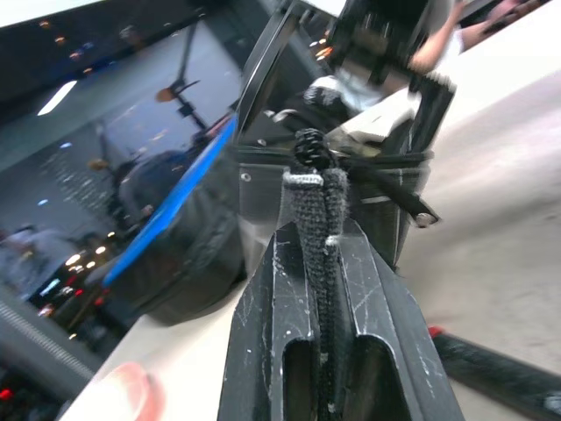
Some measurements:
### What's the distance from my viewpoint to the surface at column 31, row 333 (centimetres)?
It's roughly 63.9 centimetres from the lens.

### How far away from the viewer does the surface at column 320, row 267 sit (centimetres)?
The depth is 7.0 centimetres.

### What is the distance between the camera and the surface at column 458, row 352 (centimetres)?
16.3 centimetres, roughly.

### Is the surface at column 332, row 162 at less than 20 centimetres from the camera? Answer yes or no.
Yes

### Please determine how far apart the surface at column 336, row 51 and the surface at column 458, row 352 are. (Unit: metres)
Somewhere around 0.157 metres.

